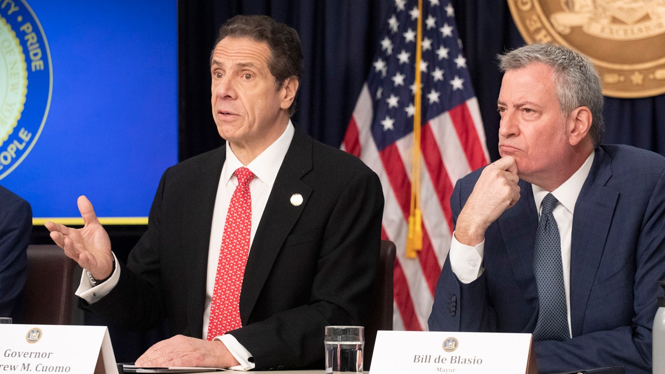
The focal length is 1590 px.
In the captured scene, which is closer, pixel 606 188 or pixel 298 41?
pixel 606 188

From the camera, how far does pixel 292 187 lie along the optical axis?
5.23 meters

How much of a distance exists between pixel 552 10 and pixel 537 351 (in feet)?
13.1

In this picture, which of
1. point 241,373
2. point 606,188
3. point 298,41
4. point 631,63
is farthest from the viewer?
point 631,63

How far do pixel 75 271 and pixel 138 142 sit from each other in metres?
3.01

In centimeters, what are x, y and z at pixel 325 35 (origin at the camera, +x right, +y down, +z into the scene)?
(-4, -83, 877)

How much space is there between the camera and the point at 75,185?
866 cm

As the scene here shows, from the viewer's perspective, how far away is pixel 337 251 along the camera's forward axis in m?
4.98

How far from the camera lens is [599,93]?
16.0 feet

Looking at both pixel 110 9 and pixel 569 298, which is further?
pixel 110 9

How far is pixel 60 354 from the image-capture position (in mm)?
3295

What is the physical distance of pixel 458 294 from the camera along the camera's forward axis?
4.48 meters

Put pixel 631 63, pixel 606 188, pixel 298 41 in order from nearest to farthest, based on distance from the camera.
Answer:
pixel 606 188
pixel 298 41
pixel 631 63

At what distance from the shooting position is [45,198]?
867 cm

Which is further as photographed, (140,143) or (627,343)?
(140,143)

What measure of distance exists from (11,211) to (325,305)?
205 cm

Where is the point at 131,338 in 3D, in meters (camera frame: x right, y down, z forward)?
(-1.09, 0.82, 8.61)

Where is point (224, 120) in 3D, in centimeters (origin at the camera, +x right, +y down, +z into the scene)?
(-36, -22, 536)

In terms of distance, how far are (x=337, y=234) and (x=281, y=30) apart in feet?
2.83

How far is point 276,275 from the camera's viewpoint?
502cm

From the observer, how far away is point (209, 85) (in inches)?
352

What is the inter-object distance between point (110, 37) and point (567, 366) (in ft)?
17.0

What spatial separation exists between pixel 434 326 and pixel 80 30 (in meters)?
4.65
